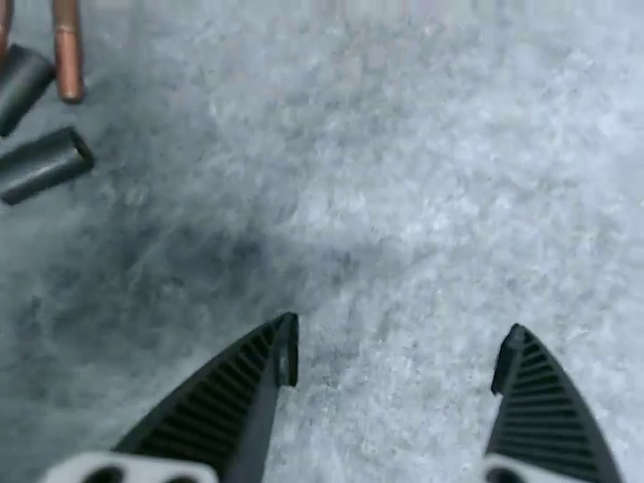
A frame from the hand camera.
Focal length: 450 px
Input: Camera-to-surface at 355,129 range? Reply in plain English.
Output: The depth is 188 millimetres.
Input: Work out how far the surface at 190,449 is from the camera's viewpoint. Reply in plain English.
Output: That's 78 millimetres.
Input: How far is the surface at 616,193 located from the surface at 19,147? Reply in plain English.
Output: I get 240 millimetres.
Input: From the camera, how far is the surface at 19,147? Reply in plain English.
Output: Around 176 millimetres.
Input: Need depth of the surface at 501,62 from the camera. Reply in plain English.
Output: Its depth is about 197 millimetres.
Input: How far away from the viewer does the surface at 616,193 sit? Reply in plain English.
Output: Maybe 189 millimetres.
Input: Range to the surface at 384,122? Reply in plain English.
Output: It's about 189 millimetres away.
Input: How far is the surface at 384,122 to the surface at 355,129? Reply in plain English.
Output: Somewhere around 13 millimetres.
